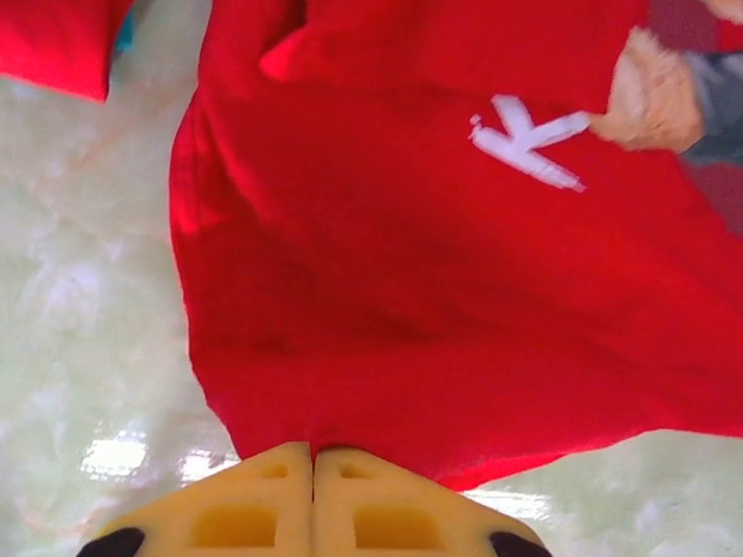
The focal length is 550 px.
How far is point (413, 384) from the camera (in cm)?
24.3
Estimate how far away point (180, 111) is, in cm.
25.1
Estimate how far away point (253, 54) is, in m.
0.24
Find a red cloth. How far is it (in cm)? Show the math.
Position in the image: (405, 300)
Edge pixels: (172, 208), (709, 208)
Size in pixels = 709 - 172 = 537 px
Real size ≈ 26.7 cm
Distance = focal length × real size / size in pixels = 550 × 26.7 / 537 = 27.3 cm
